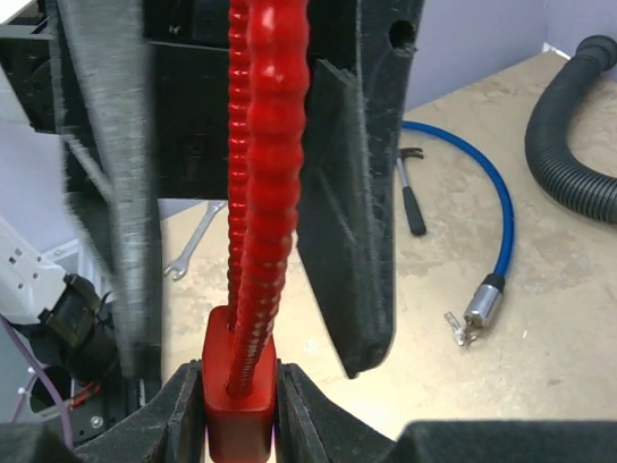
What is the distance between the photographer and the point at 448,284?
562 mm

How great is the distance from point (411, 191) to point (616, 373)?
1.015 feet

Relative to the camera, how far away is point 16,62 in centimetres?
23.5

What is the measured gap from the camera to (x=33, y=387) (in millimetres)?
585

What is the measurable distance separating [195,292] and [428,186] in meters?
0.342

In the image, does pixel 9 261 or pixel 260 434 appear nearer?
pixel 260 434

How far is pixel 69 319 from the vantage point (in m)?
0.498

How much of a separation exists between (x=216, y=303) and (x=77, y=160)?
0.509 meters

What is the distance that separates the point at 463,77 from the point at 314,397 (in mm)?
833

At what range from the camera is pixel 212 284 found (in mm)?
656

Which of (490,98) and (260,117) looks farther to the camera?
(490,98)

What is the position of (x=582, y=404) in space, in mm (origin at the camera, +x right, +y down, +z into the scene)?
(232, 148, 442)

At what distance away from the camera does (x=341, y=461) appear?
0.218 feet

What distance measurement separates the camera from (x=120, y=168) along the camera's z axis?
9.6cm

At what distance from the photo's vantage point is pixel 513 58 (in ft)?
2.813

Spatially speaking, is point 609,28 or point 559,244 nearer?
point 559,244

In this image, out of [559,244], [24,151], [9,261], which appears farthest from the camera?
[24,151]

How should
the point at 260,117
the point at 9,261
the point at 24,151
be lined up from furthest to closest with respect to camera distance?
1. the point at 24,151
2. the point at 9,261
3. the point at 260,117

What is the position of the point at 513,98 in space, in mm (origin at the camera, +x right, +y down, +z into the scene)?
(294, -193, 765)

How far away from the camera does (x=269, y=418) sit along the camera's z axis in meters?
0.114

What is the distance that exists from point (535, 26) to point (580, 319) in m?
0.536

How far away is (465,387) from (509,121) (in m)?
0.414

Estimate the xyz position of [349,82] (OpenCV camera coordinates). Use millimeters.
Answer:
(9, -35, 121)
